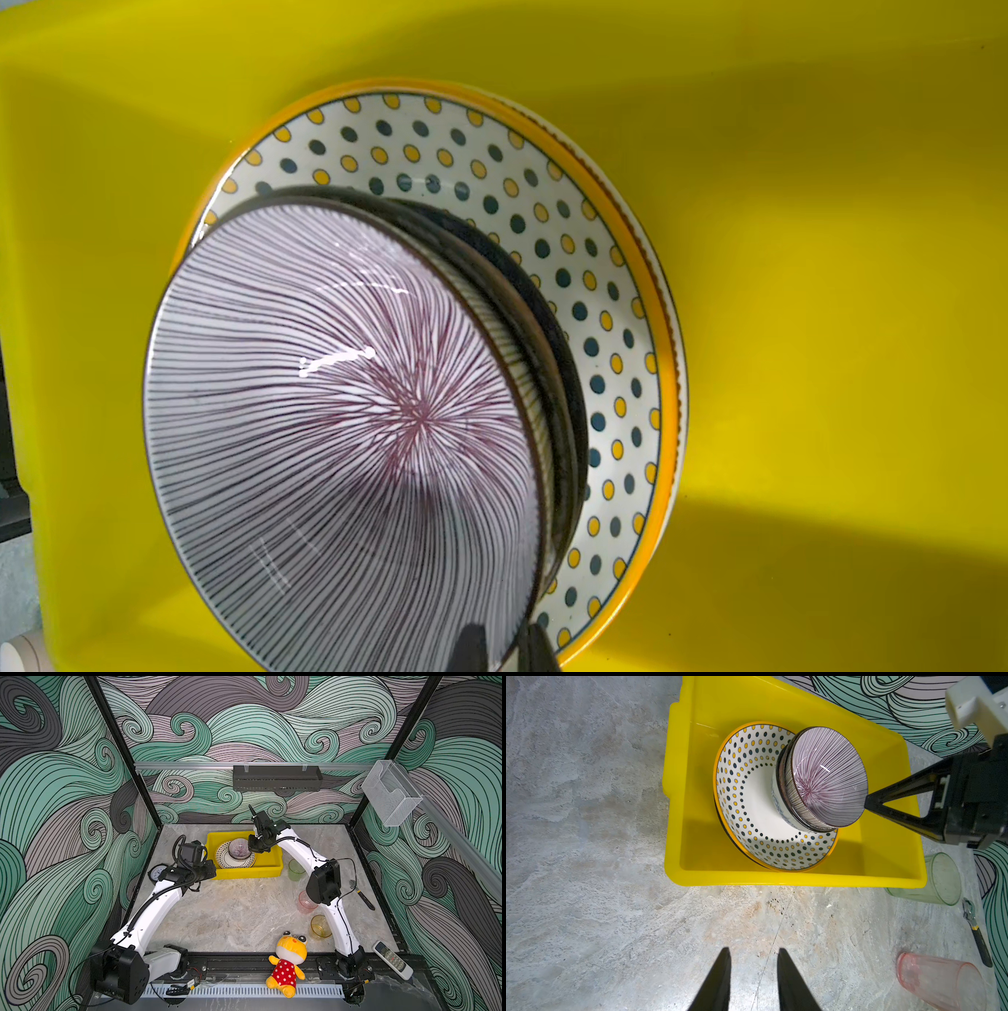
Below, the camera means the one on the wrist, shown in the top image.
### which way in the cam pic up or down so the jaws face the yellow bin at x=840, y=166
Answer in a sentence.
Judging by the wrist camera, the tool tip reaches alignment with the yellow bin at x=840, y=166 by moving up.

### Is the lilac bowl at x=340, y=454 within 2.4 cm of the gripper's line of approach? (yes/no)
No.

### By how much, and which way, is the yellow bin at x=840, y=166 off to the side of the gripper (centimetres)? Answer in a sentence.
The TCP must translate sideways to align with the yellow bin at x=840, y=166, by 11.2 cm to the right.

